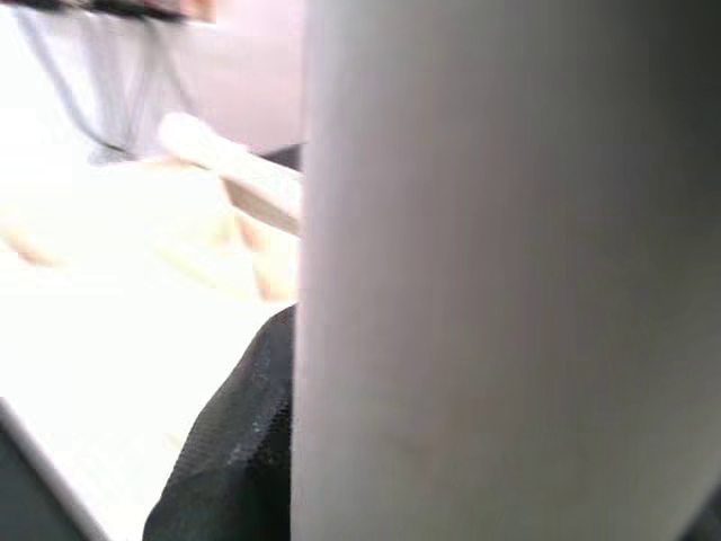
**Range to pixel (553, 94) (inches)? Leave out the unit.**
1.7

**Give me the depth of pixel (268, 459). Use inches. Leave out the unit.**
2.4

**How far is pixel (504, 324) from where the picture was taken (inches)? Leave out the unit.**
2.0

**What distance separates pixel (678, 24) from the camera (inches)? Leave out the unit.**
1.6

